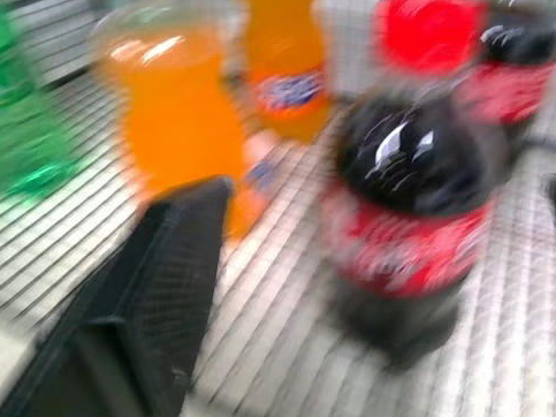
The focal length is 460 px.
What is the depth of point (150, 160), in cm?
21.2
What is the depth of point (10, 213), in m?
0.291
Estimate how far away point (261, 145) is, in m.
0.288
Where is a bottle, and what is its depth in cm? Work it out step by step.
Pixel: (404, 204)
Edge pixels: (335, 155), (491, 192)
Apparent size = sqrt((491 - 335)**2 + (192 - 155)**2) = 160 px
Physical size ~ 5.7 cm
Distance from the camera = focal length * physical size / apparent size = 460 * 5.7 / 160 = 16.4 cm
